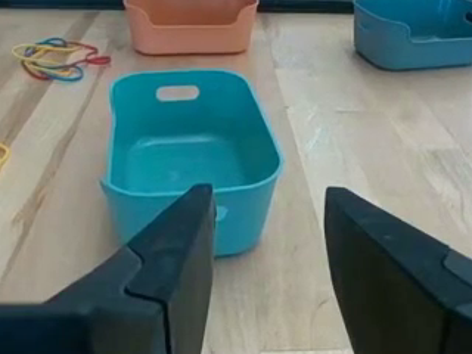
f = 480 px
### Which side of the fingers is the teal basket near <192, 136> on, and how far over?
left: 3.7 cm

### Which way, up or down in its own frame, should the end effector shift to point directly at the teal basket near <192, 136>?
down

